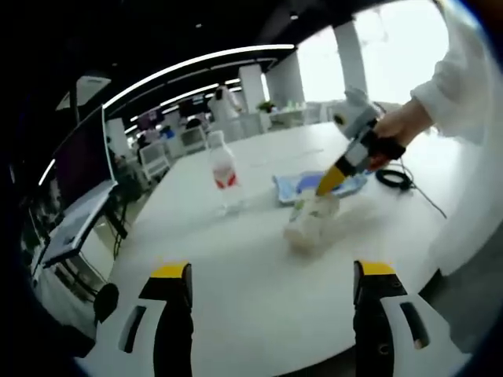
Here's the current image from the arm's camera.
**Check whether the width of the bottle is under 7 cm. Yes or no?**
Yes

